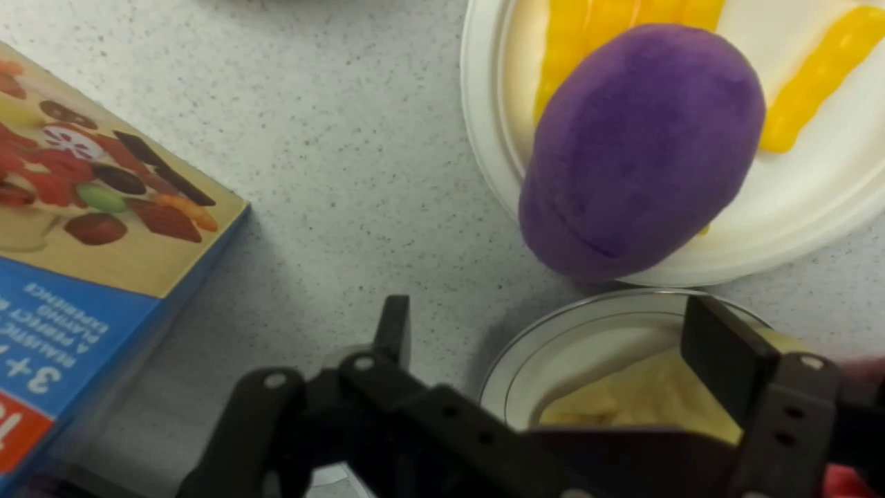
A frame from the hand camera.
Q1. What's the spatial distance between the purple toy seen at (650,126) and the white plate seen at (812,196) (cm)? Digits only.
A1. 11.8

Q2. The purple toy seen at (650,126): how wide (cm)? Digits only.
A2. 5.4

